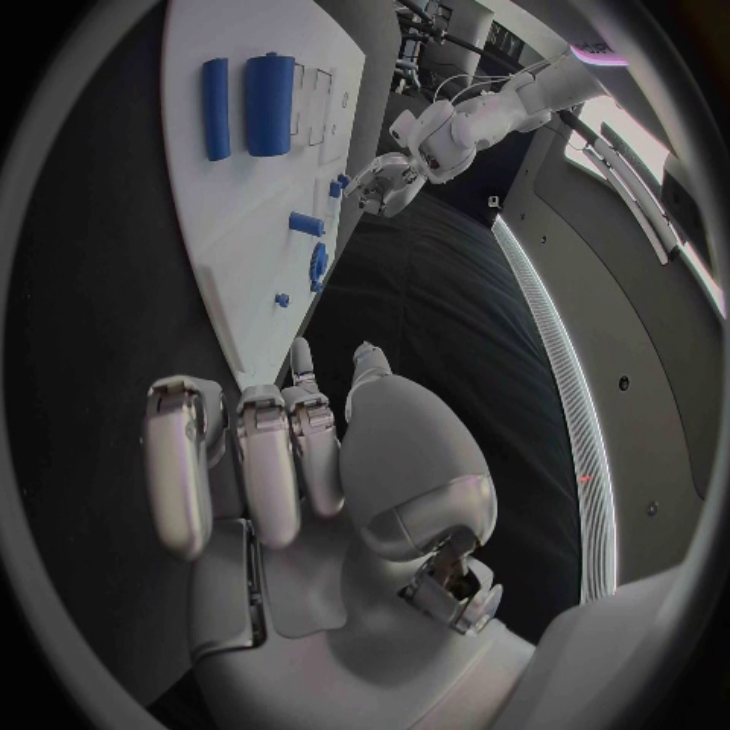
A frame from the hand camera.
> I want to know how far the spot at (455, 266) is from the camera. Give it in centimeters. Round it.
154
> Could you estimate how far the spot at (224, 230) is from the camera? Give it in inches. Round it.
5
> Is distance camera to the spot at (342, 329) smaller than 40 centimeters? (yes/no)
no
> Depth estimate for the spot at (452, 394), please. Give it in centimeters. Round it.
97
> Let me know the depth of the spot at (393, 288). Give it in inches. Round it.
48
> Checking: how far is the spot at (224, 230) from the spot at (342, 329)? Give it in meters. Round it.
0.89
